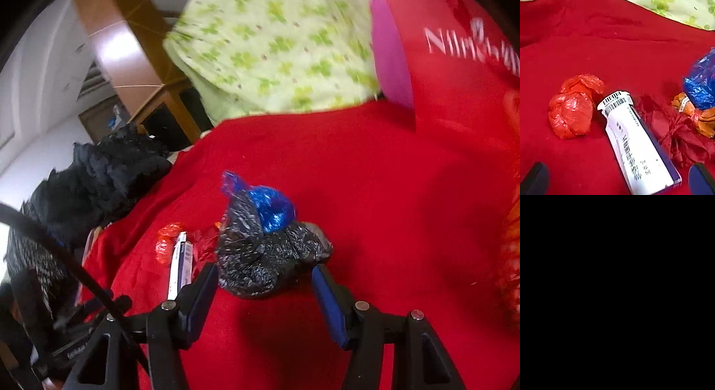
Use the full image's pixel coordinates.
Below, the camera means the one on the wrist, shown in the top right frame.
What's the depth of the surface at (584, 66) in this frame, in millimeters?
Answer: About 380 mm
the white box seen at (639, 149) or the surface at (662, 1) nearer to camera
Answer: The white box seen at (639, 149)
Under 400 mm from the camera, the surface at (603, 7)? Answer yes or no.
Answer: No
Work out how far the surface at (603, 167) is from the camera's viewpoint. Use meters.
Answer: About 0.207 m
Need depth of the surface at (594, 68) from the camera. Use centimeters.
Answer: About 37.8 cm
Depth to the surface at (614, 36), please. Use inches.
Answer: About 20.4 in
